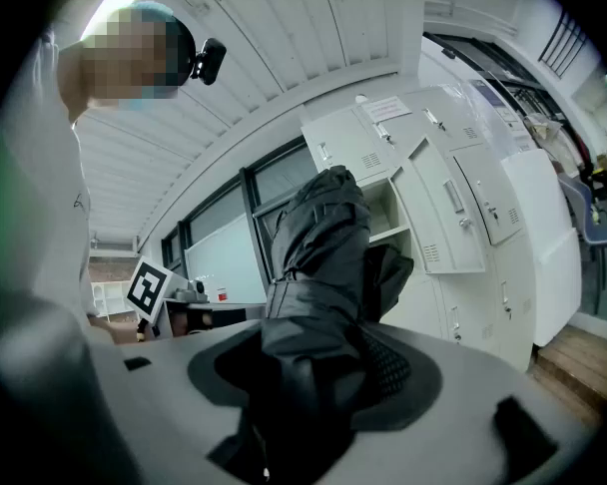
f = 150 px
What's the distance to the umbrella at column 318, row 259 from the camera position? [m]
0.105 m

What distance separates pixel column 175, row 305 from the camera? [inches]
5.7 in

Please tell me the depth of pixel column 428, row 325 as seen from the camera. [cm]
44.5 cm

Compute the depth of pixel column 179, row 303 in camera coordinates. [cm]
14.8 cm

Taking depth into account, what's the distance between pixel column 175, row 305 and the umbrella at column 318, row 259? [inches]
7.3 in

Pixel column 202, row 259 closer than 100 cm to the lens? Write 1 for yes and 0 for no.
0

